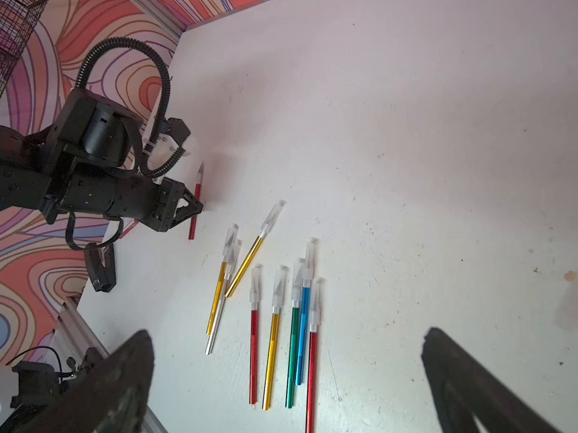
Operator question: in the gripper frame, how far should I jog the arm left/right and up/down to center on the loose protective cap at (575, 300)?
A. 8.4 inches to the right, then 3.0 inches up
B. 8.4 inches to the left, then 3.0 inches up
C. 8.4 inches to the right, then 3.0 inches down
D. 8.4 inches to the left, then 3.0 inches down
C. 8.4 inches to the right, then 3.0 inches down
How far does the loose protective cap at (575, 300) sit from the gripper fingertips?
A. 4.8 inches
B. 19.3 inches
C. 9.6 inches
C. 9.6 inches
